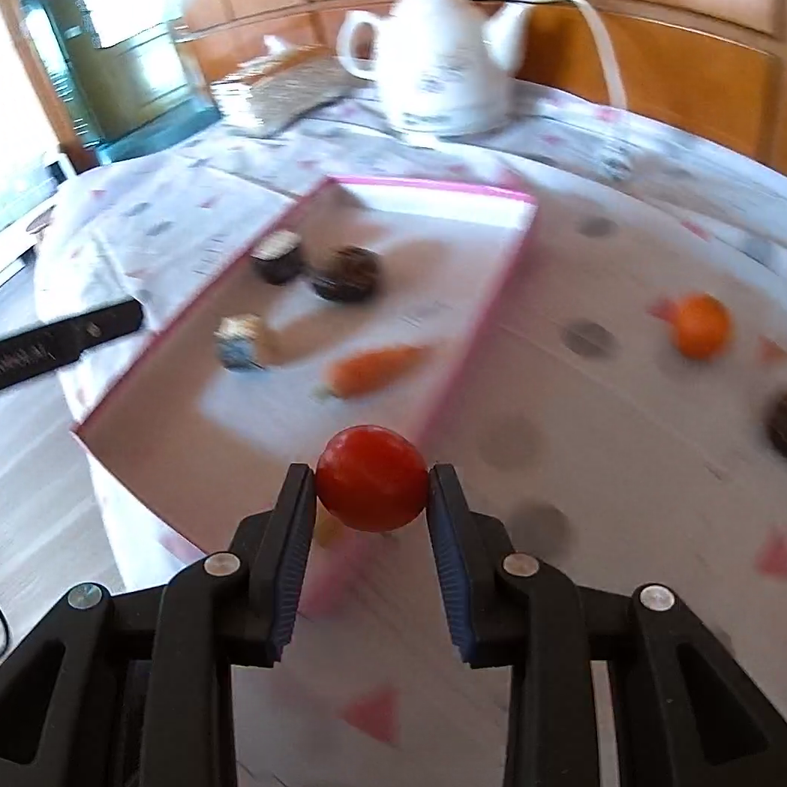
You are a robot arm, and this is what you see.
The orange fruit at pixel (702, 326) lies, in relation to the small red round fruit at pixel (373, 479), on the right side of it in the image.
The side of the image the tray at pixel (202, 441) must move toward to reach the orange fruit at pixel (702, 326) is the right.
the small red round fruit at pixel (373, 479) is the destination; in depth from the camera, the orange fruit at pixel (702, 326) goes closer
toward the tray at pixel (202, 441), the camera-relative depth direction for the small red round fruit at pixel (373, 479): farther
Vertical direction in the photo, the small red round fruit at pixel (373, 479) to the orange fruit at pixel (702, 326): up.
